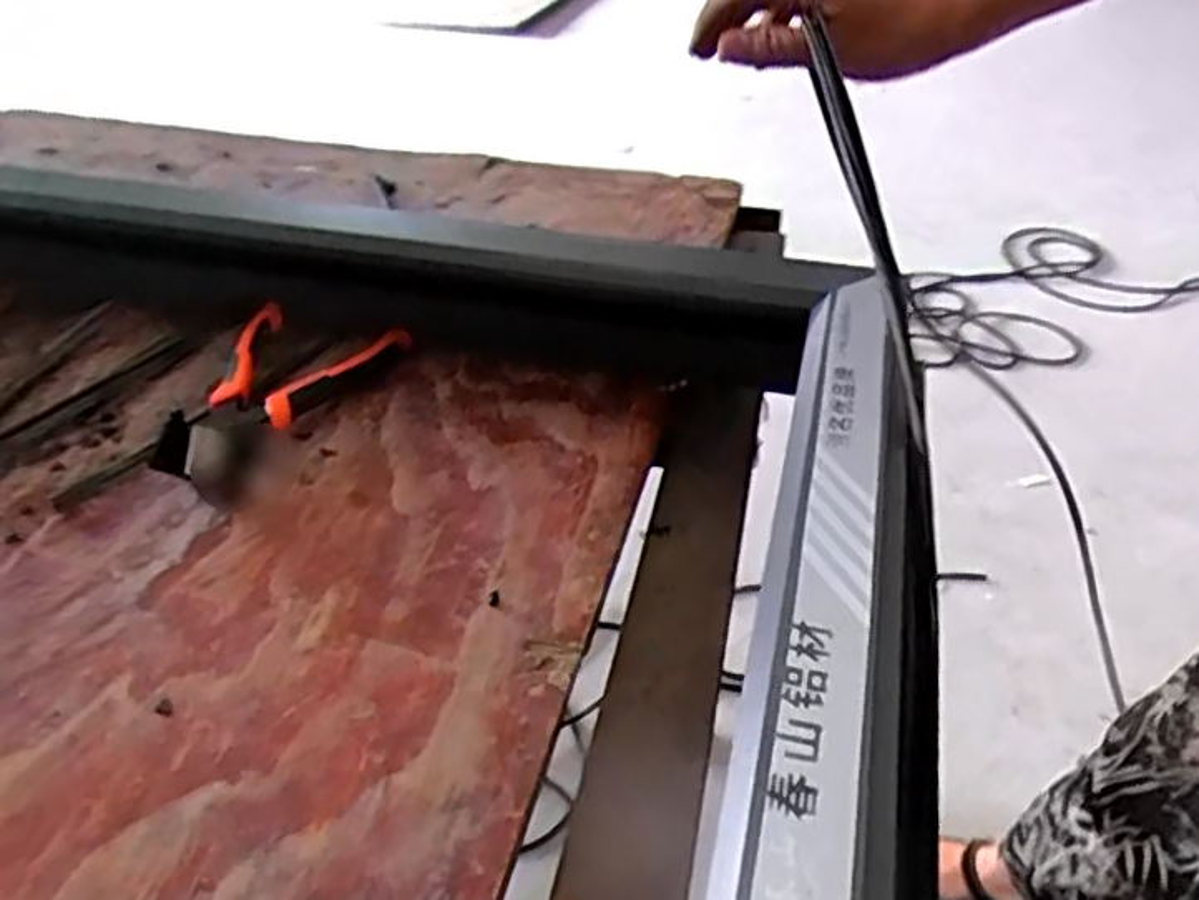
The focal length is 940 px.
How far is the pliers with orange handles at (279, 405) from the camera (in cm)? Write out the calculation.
Endpoints: (179, 478), (401, 329)
Real size ≈ 15.6 cm
Size in pixels = √((401 − 179)² + (478 − 329)²) = 267 px
Depth = focal length × real size / size in pixels = 940 × 15.6 / 267 = 54.9 cm
